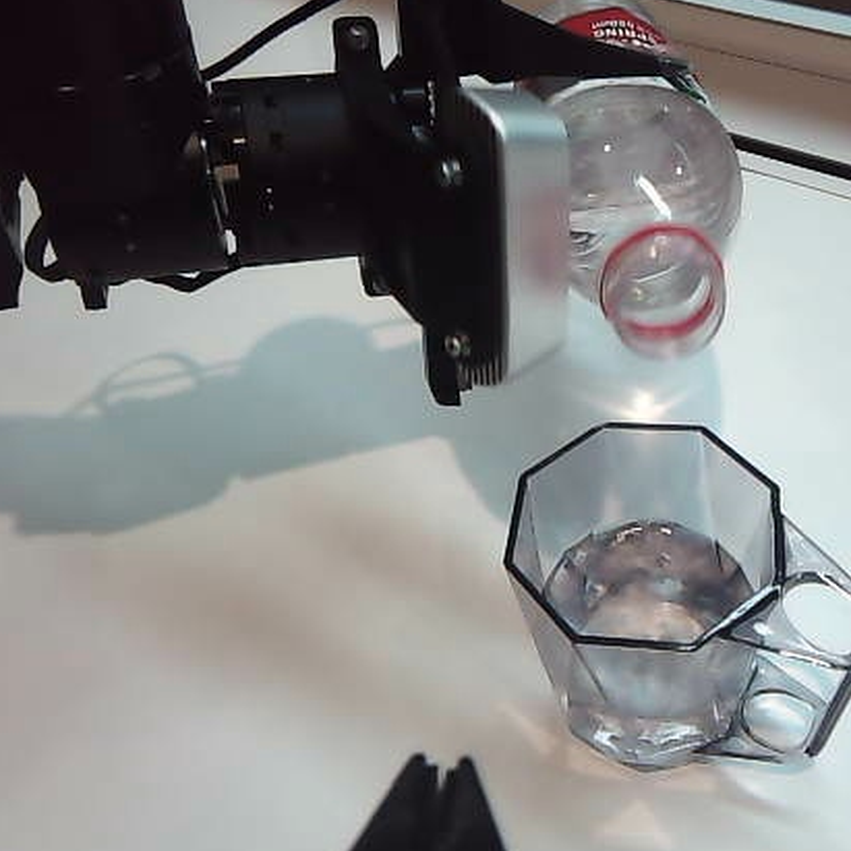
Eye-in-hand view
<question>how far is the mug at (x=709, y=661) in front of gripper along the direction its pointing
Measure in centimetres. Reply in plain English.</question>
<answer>Projected onto the approach axis, the distance from the fingertips to the mug at (x=709, y=661) comes to 12.4 centimetres.</answer>
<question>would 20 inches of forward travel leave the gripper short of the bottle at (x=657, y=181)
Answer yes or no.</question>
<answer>No.</answer>
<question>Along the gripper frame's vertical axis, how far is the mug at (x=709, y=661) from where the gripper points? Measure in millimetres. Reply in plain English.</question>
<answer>In the tool frame, the vertical correction needed to align with the mug at (x=709, y=661) is 104 millimetres down.</answer>
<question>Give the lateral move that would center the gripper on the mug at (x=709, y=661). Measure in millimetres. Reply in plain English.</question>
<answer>Centering the tool tip on the mug at (x=709, y=661) calls for a sideways translation of 54 millimetres right.</answer>
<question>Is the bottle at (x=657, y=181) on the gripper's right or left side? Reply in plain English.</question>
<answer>Aligning the TCP with the bottle at (x=657, y=181) requires a shift to the right.</answer>
